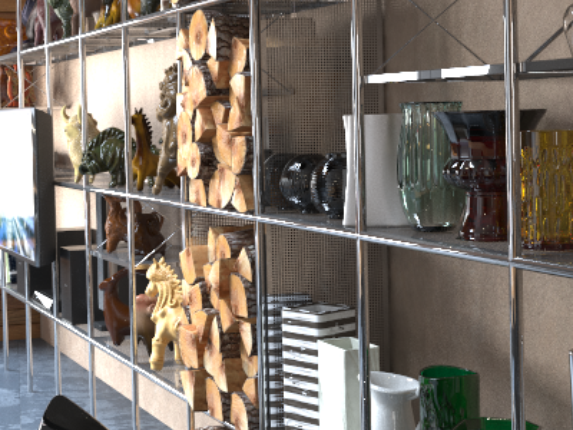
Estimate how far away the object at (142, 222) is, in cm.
468.6
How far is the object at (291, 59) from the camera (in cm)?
332.8
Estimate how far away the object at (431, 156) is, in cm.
259.3
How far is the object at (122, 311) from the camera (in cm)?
465.9
